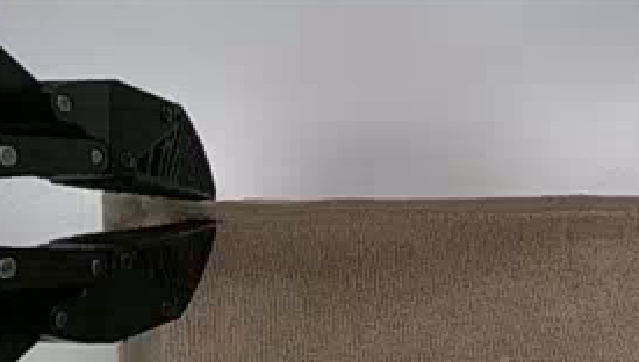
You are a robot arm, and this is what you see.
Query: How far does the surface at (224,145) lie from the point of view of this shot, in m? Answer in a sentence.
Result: From the lens, the surface at (224,145) is about 0.303 m away.
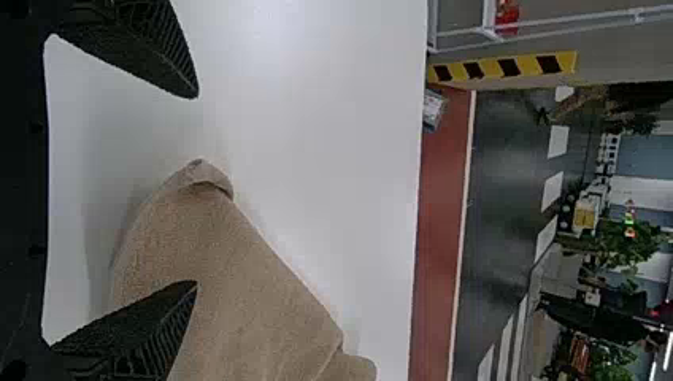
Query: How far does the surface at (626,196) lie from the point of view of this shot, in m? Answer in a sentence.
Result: From the lens, the surface at (626,196) is about 11.209 m away.
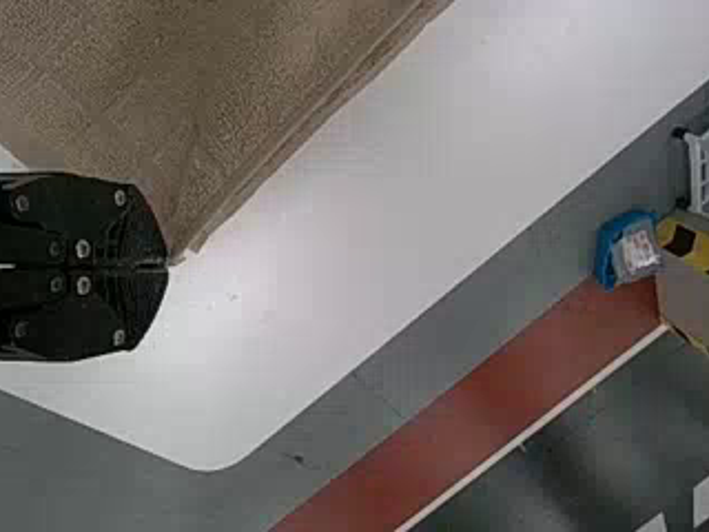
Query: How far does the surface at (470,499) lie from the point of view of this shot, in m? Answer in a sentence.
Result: From the lens, the surface at (470,499) is about 2.926 m away.
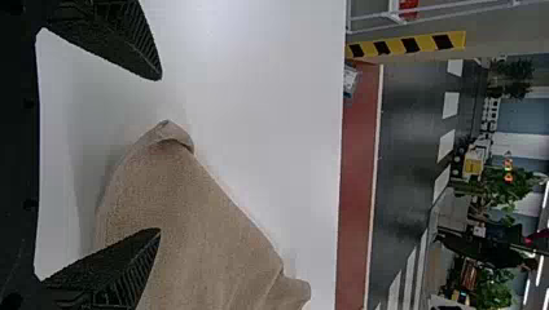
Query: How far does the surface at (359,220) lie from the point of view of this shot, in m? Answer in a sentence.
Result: From the lens, the surface at (359,220) is about 2.900 m away.
